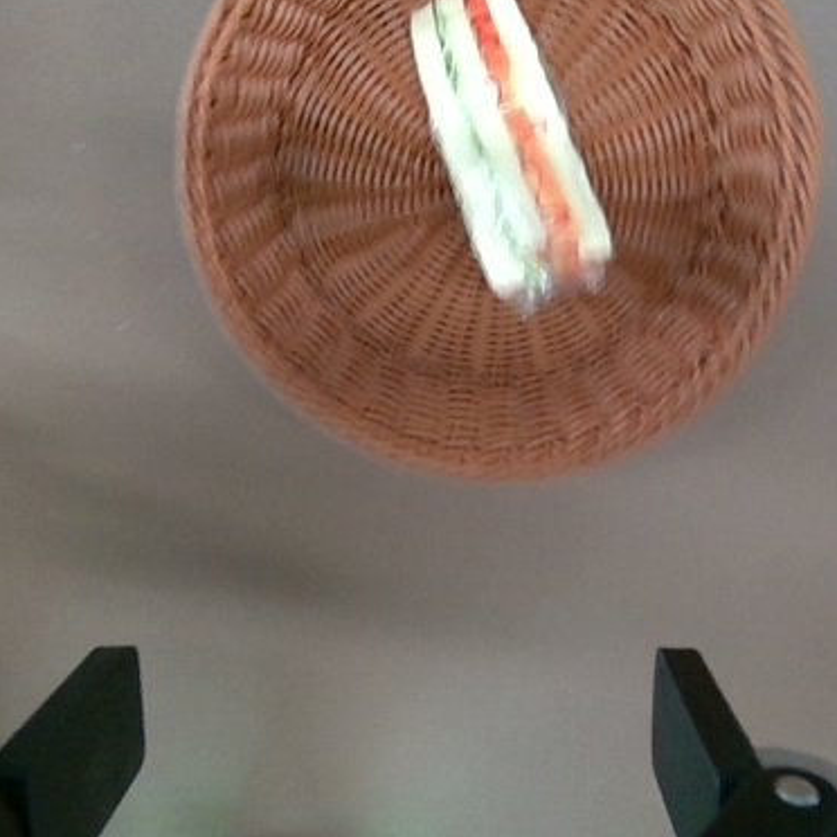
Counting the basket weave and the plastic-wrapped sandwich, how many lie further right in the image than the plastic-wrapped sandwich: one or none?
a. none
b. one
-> a. none
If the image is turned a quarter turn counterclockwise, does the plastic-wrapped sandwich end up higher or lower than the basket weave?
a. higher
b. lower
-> a. higher
